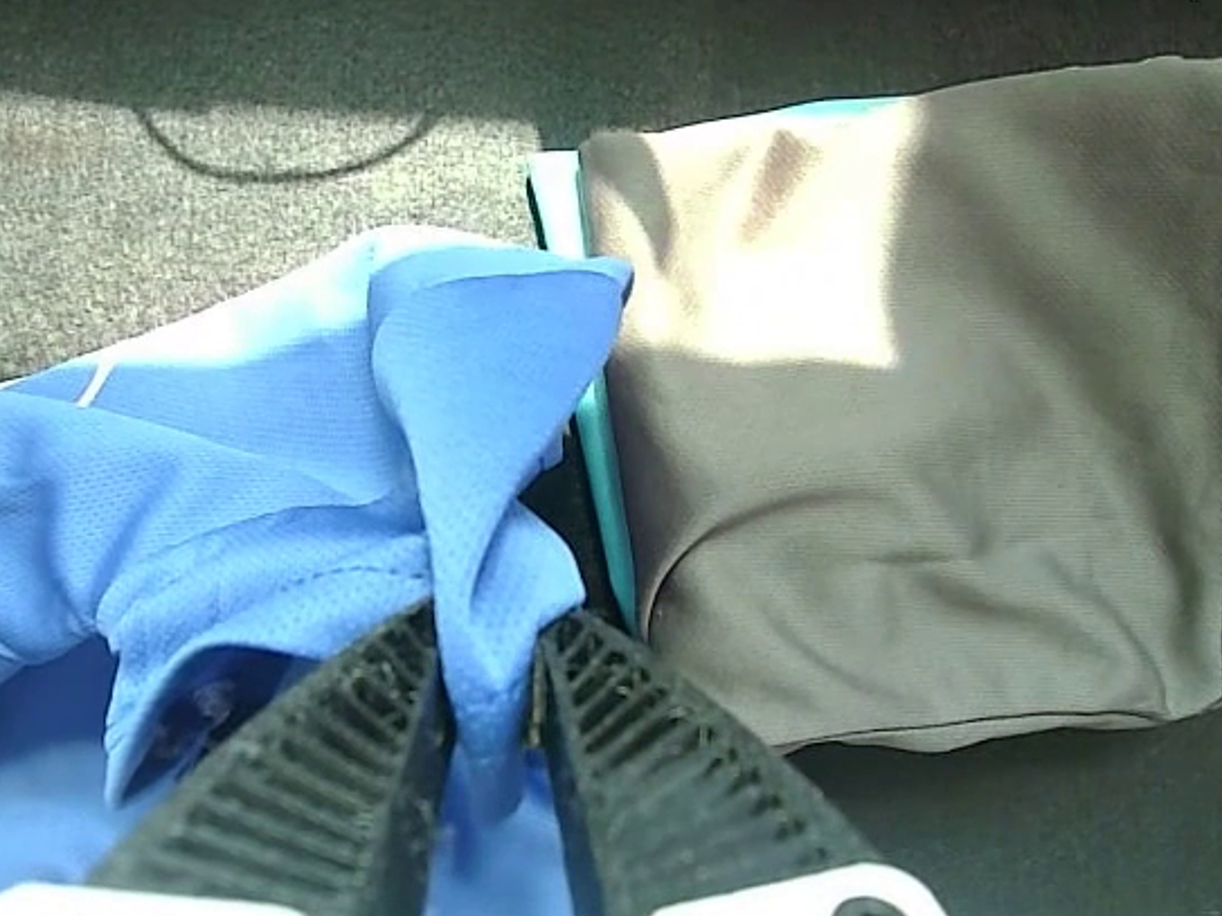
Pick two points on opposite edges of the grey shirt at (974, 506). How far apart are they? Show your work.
Real size ≈ 15.1 cm
Edge pixels: (925, 92), (1001, 734)
Apparent size = sqrt((1001 - 925)^2 + (734 - 92)^2) = 646 px
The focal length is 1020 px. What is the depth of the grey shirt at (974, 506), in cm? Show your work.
Distance from the camera = focal length * real size / apparent size = 1020 * 15.1 / 646 = 23.8 cm
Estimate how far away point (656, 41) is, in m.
0.289
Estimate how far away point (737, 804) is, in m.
0.093
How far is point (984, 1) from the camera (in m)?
0.294
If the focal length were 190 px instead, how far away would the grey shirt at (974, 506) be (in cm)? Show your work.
Distance from the camera = focal length * real size / apparent size = 190 * 15.1 / 646 = 4.4 cm
